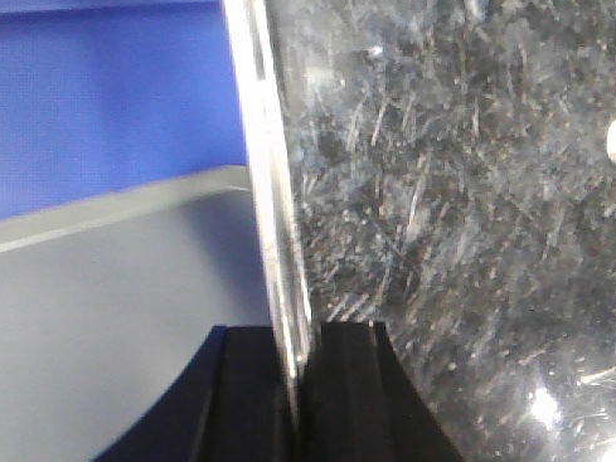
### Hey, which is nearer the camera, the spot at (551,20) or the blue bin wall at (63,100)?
The spot at (551,20)

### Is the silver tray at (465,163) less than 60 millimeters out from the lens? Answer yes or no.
No

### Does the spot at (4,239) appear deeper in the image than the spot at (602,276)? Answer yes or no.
Yes

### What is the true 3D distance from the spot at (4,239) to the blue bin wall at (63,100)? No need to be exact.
93 millimeters

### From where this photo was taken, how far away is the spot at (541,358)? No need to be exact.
168 millimeters

